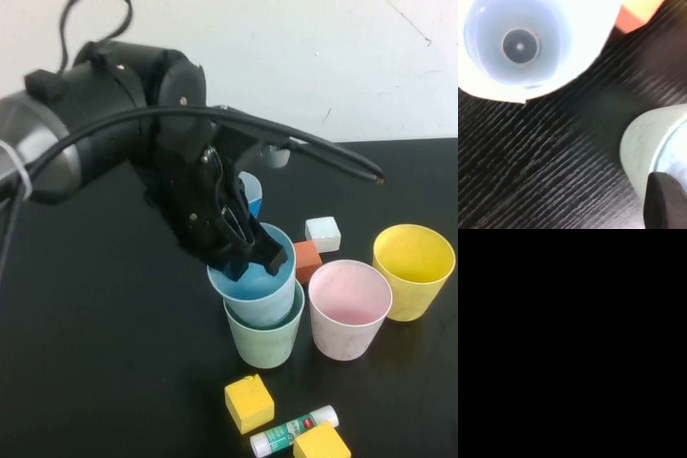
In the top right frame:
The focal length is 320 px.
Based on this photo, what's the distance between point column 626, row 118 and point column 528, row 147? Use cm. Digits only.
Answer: 7.5
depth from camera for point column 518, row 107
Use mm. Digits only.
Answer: 230
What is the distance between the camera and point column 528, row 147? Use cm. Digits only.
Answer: 23.2
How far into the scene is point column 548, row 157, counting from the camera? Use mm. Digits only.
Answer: 234
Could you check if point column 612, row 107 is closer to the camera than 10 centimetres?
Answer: No.
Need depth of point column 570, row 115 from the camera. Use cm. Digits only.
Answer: 23.4
